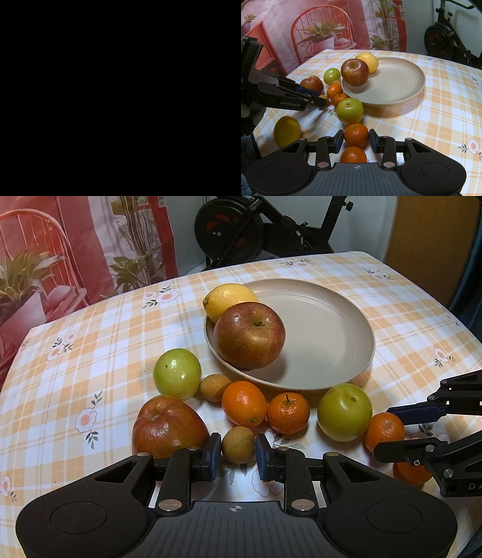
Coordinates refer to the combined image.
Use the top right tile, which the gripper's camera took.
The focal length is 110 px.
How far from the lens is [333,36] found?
2.065 ft

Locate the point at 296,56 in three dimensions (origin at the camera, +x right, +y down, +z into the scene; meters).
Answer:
(-0.397, -0.324, 0.613)

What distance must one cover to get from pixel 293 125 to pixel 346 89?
0.435 feet

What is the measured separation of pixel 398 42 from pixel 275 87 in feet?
3.253

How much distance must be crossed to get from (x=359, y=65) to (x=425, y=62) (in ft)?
0.781

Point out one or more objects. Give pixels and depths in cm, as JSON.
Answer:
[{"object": "red printed backdrop", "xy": [301, 30], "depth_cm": 51.9}, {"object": "tangerine", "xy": [356, 135], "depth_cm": 13.4}]

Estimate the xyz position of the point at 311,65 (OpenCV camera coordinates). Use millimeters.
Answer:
(-215, -194, 485)

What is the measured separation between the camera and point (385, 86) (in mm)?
247

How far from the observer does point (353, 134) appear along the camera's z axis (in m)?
0.135

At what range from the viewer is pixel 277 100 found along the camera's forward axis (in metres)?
0.120

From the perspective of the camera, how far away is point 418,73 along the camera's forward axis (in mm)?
232

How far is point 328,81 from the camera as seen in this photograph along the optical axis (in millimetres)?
283

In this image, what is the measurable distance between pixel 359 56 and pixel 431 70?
0.216 meters

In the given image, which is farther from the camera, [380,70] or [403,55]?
[403,55]

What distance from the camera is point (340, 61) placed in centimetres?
42.7

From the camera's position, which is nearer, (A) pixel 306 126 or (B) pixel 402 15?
(A) pixel 306 126

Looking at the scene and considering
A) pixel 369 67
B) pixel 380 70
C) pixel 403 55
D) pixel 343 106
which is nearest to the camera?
pixel 343 106

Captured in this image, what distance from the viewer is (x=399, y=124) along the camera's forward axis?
0.583 feet
